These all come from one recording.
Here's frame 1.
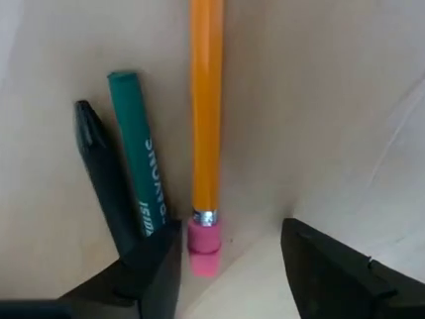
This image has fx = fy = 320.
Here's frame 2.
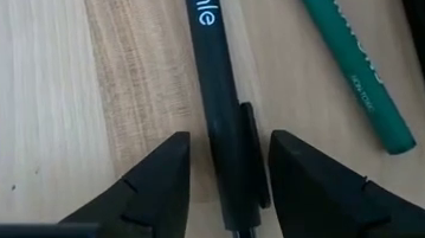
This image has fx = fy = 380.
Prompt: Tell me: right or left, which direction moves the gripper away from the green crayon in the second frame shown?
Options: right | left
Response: left

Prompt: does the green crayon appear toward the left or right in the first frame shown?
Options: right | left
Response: left

